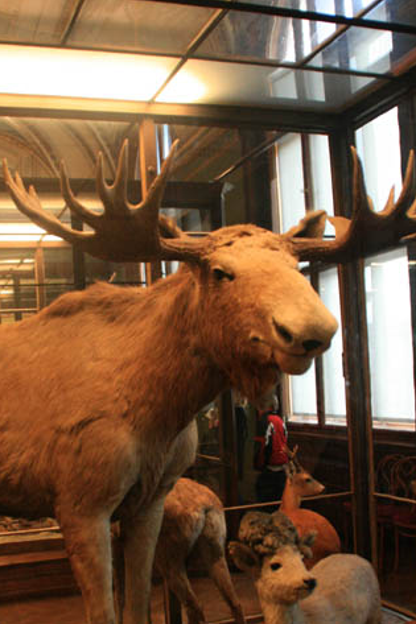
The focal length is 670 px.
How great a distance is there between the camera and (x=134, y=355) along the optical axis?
1775 millimetres

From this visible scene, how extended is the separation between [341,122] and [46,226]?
90cm

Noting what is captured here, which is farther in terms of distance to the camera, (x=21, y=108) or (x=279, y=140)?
(x=279, y=140)

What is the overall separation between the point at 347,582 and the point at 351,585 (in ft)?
0.05

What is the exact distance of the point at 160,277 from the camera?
5.80 feet

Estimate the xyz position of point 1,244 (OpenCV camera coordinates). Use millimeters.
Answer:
(-474, -154, 1549)

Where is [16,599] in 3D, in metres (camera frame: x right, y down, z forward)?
(-0.47, 0.70, 1.58)

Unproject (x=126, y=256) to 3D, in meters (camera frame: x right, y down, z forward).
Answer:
(-0.21, -0.14, 1.69)

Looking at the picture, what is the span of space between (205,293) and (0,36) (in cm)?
79

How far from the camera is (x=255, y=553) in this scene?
173 cm

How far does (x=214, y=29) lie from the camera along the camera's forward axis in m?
1.89

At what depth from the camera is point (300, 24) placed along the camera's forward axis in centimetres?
194

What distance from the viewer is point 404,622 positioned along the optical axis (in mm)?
1896

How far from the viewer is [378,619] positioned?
6.18 feet

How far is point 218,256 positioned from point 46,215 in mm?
427

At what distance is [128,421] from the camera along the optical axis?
170cm

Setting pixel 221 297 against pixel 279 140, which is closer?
pixel 221 297

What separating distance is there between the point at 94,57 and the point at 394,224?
0.91 meters

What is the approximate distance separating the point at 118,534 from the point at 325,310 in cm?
86

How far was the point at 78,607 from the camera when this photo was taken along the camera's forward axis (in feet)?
5.37
